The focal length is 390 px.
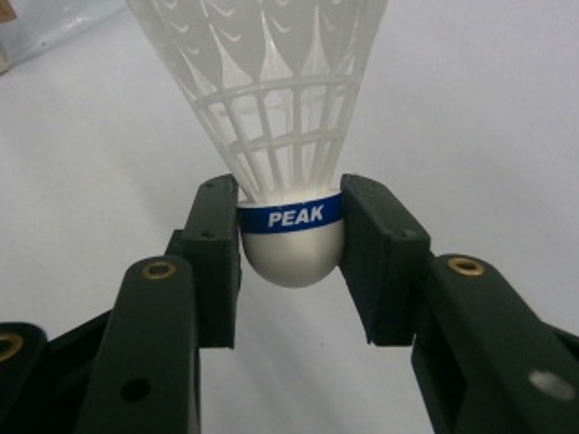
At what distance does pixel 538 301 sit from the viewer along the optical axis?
177mm

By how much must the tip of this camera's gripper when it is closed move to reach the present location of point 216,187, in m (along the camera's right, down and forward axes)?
(-0.020, -0.014, -0.011)

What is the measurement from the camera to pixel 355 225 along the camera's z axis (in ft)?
0.309

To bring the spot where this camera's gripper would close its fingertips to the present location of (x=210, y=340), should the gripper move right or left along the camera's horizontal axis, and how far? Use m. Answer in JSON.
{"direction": "left", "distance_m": 0.017}

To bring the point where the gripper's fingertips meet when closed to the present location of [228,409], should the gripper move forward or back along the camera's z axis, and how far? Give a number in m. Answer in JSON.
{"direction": "forward", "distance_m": 0.049}

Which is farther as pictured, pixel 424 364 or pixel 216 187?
pixel 216 187

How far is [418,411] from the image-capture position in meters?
0.162

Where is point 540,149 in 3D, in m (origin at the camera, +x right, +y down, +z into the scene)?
(0.124, -0.034, 0.203)

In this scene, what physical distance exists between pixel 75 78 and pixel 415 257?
22.5 centimetres

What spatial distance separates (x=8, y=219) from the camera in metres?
0.190

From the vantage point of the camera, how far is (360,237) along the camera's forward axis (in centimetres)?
9.1

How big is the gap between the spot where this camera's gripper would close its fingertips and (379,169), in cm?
10.2

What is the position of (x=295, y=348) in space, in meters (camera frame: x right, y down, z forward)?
(0.002, 0.057, 0.170)

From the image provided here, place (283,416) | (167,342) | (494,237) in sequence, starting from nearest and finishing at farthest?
1. (167,342)
2. (283,416)
3. (494,237)

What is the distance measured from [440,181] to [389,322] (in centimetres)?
13.0

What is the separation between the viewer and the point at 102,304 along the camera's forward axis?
17.6cm

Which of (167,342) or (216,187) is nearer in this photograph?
(167,342)

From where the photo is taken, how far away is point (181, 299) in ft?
0.211

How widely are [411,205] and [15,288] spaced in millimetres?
194

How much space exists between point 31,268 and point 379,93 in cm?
19.9

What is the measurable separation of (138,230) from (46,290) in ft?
0.167

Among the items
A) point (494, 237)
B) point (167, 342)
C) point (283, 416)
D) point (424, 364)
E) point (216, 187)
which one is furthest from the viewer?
point (494, 237)

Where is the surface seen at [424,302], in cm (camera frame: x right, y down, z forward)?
(2.6, 1.7, 7.9)

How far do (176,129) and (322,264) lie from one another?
0.145 metres

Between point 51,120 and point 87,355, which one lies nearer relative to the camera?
point 87,355

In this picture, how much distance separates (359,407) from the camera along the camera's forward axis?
162 mm

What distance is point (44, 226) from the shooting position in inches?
7.45
